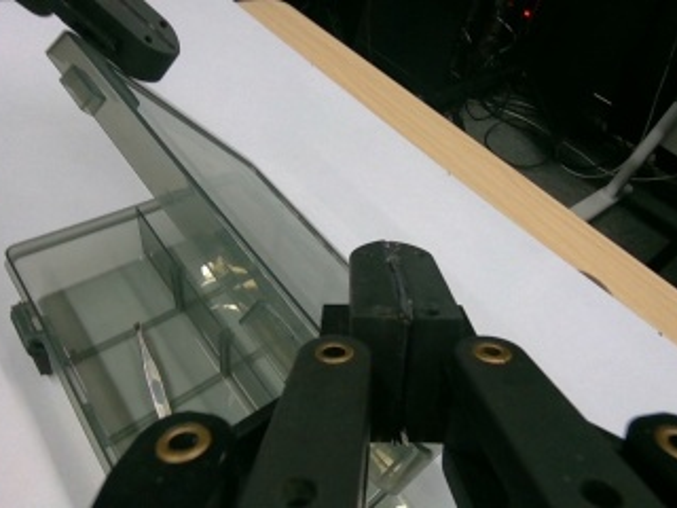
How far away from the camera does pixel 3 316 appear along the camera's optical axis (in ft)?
0.800

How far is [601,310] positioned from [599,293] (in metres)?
0.016

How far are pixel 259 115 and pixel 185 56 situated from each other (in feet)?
0.380

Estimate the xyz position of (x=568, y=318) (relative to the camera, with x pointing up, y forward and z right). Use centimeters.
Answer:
(-4.5, 31.3, 15.9)

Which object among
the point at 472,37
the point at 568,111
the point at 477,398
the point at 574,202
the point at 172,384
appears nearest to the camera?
the point at 477,398

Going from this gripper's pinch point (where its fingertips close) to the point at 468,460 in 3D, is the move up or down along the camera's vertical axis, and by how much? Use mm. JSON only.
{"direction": "down", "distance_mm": 25}

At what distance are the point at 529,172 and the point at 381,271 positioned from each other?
1.668m

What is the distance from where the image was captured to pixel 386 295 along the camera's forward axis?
0.282 ft

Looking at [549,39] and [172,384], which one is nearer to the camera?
[172,384]

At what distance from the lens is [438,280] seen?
0.304 ft

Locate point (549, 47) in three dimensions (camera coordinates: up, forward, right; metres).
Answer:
(0.801, 1.754, 0.817)

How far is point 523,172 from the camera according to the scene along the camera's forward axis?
62.67 inches

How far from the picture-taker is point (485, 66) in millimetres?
1801

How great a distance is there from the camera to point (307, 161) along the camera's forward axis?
1.236ft

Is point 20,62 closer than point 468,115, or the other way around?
point 20,62

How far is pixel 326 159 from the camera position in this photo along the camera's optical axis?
0.383 meters

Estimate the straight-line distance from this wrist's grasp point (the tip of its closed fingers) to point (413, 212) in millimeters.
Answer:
255

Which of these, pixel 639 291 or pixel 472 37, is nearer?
pixel 639 291

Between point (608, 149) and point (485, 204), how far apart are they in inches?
67.27

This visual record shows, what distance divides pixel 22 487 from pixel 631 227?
5.623 feet

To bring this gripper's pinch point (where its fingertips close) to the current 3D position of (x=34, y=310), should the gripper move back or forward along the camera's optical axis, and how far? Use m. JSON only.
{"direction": "forward", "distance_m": 0.095}

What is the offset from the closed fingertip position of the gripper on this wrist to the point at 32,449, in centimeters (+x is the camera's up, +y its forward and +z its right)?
(-8.1, 9.4, -14.7)

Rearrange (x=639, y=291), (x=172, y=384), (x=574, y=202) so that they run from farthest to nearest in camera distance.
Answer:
(x=574, y=202), (x=639, y=291), (x=172, y=384)

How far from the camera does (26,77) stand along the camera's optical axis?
15.02 inches

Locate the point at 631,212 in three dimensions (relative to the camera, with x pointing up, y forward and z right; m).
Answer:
(0.142, 1.545, 1.005)

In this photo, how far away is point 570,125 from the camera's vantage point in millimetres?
1777

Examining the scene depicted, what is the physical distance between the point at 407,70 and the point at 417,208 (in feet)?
4.788
